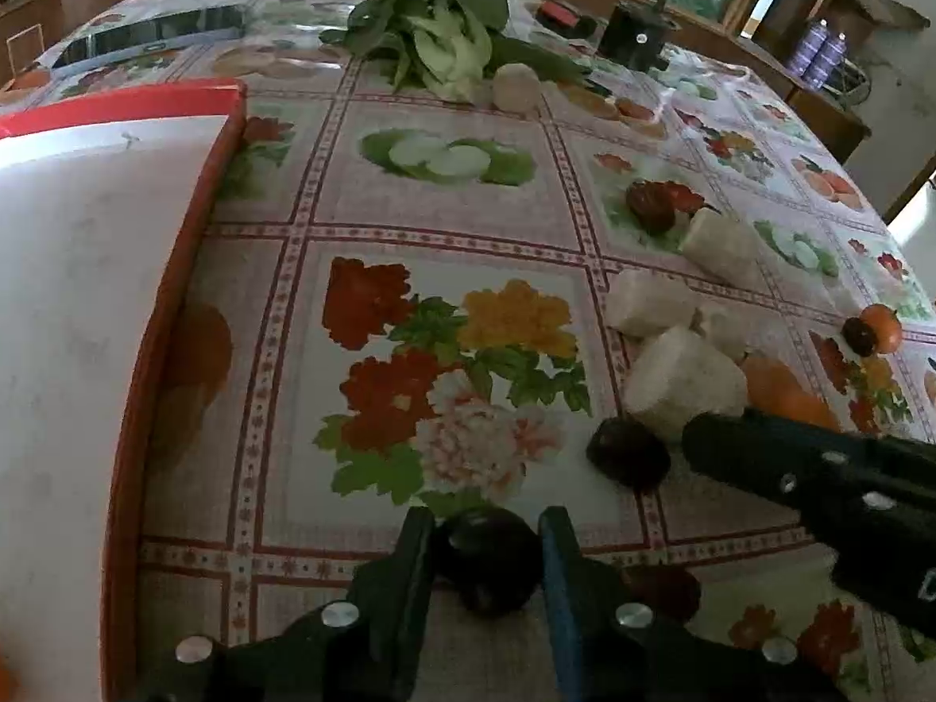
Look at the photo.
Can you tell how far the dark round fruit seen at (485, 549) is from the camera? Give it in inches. I'd estimate 4.2 in.
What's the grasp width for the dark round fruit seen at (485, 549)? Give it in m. 0.022 m or so.
